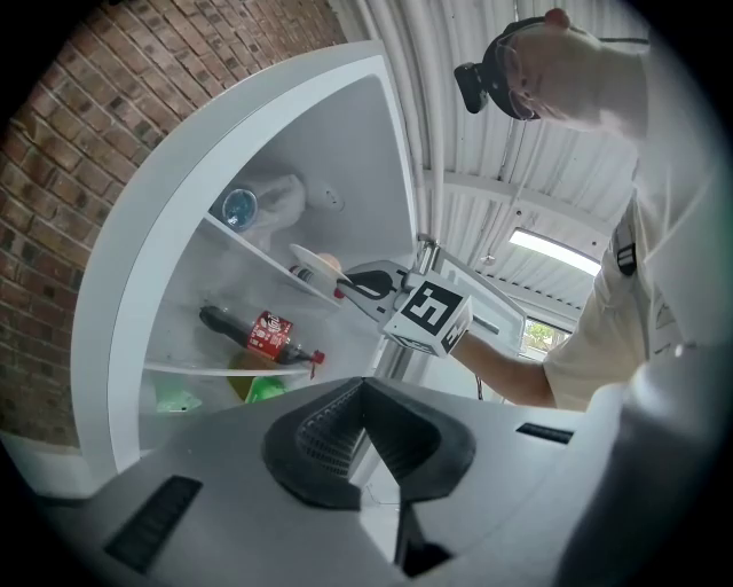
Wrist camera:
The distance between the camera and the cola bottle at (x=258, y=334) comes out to 33.7 cm.
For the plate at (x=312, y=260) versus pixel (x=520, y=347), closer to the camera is the plate at (x=312, y=260).
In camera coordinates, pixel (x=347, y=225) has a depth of 46.5 cm.
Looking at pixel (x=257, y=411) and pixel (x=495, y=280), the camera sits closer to pixel (x=257, y=411).
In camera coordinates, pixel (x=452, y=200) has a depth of 178.1 cm.
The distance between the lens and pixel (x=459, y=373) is 41.8 cm.
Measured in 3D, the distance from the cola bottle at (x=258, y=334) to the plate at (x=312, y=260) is 21.5 cm.
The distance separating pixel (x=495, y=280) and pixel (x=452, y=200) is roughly 195.8 cm.
